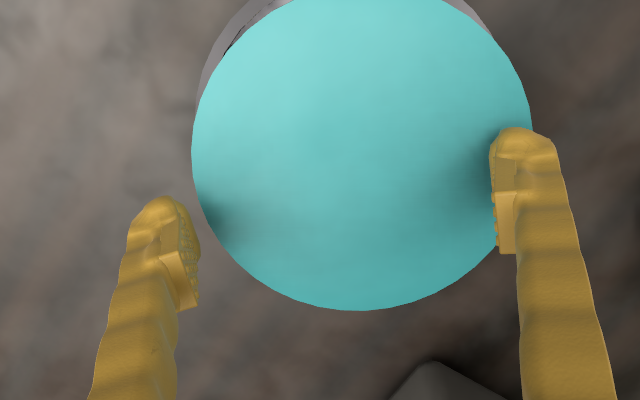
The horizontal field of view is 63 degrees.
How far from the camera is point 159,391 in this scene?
0.099 meters

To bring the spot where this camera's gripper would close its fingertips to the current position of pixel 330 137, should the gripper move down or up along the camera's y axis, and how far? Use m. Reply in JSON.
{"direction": "up", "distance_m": 0.018}

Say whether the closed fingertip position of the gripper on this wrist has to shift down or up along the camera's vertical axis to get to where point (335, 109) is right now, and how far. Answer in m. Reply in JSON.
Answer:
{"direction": "up", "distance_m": 0.026}

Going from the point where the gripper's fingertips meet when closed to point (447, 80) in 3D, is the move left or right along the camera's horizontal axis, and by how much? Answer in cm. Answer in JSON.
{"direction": "right", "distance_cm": 3.2}

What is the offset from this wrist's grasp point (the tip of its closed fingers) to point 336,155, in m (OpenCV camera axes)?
(-0.001, -0.013, -0.008)

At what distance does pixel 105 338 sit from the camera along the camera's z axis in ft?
0.359

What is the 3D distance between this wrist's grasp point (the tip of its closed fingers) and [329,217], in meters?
0.007

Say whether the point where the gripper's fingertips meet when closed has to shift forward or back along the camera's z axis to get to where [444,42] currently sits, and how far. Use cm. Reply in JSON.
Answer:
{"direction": "back", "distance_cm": 2.1}

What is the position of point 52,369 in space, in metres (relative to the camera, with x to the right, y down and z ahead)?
(-0.131, 0.083, 0.258)

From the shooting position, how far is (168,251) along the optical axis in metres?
0.140

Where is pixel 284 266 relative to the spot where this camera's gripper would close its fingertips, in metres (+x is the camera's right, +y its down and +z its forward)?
(-0.018, 0.024, 0.007)

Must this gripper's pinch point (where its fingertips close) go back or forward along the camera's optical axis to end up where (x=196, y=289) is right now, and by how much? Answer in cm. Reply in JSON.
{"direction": "back", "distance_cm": 2.6}

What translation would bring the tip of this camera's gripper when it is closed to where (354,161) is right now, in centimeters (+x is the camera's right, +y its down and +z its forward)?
(0.5, -1.1, -0.7)

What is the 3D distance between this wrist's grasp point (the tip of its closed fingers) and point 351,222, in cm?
1.0

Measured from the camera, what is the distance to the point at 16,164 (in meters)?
0.217

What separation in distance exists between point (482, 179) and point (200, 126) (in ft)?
0.299

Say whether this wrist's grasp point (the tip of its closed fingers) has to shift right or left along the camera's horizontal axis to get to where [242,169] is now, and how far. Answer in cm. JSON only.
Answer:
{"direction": "left", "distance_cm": 3.1}

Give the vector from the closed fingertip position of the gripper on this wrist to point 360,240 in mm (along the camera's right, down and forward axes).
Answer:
(8, 15, 4)

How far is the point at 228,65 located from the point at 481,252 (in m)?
0.104

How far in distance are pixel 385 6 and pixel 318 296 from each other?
9.9 centimetres
